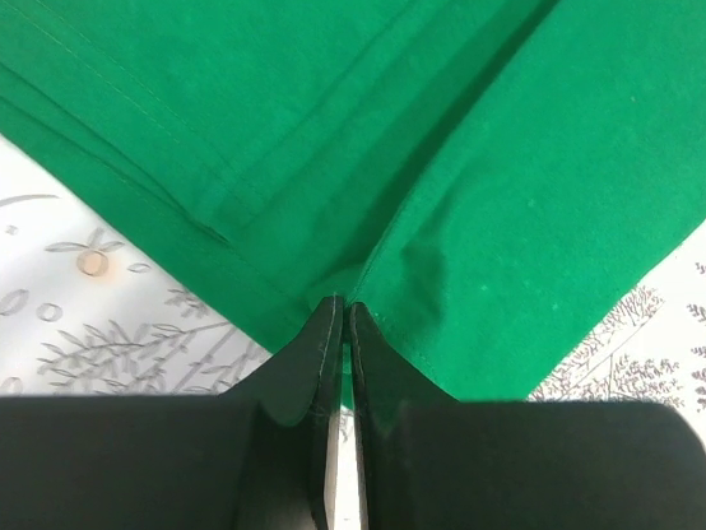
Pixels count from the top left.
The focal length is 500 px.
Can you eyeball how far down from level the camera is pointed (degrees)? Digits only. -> 71
